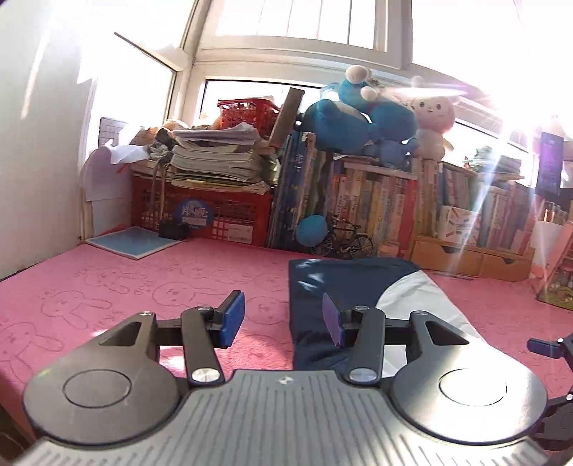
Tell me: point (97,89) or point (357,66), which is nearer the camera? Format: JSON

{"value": "point (97,89)"}

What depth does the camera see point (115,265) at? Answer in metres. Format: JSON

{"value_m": 0.39}

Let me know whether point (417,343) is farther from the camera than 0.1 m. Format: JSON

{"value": false}

